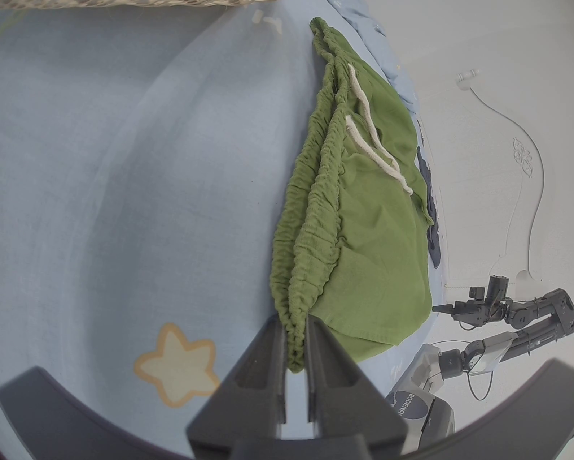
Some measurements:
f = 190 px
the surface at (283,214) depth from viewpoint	10.4 centimeters.
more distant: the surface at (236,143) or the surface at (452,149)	The surface at (452,149).
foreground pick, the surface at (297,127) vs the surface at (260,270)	The surface at (260,270).
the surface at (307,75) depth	14.6 centimeters.
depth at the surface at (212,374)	7.0 centimeters.
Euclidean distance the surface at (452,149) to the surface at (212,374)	129.4 centimeters.
